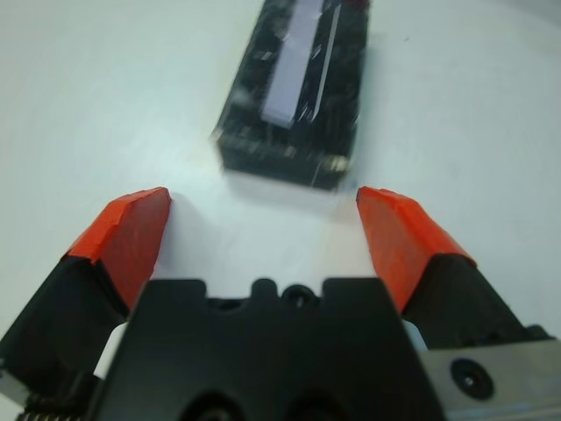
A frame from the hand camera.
[request] What's the camera's distance to pixel (106, 61) (inches)? Number only.
[reply] 7
[request] What's the z-distance of pixel (535, 214) from the camera (inches)? Number only.
[reply] 5
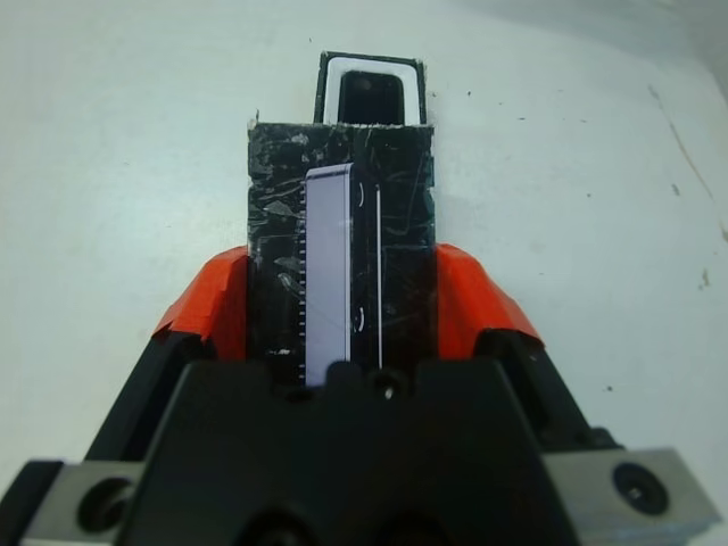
[request] What's the camera's distance to pixel (604, 215) (inches)? Number only.
[reply] 7
[request] What's the z-distance of pixel (597, 201) from the camera (inches)? Number only.
[reply] 7
